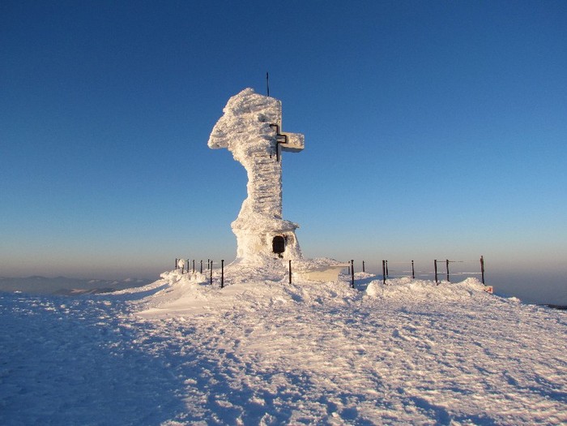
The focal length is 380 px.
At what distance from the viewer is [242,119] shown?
26.0 m

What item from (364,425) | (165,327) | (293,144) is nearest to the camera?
(364,425)

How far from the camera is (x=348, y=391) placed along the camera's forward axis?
6.54m

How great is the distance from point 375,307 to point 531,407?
289 inches

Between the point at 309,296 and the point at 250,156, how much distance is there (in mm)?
13275

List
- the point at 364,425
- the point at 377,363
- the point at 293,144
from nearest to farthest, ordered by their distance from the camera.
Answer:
1. the point at 364,425
2. the point at 377,363
3. the point at 293,144

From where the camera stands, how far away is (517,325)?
10.5 m

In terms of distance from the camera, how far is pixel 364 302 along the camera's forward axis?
14320 millimetres

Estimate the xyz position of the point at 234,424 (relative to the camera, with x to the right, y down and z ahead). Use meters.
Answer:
(-0.72, 3.10, 5.50)

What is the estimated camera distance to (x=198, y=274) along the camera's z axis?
2030 centimetres

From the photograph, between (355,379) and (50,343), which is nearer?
(355,379)

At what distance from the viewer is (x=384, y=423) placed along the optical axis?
5473mm

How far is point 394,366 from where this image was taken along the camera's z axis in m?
7.50

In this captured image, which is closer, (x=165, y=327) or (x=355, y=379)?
(x=355, y=379)

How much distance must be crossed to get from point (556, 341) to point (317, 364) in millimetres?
6013

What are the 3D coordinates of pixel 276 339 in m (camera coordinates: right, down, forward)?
(-0.17, 3.17, 9.40)

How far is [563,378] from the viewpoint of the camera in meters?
6.89

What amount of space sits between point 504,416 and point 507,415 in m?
0.06

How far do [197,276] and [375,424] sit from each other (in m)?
15.8

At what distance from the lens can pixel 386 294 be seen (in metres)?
15.5

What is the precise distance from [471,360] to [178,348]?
6.57 meters

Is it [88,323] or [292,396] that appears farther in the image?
[88,323]

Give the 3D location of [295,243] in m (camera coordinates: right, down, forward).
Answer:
(0.77, 2.01, 24.48)
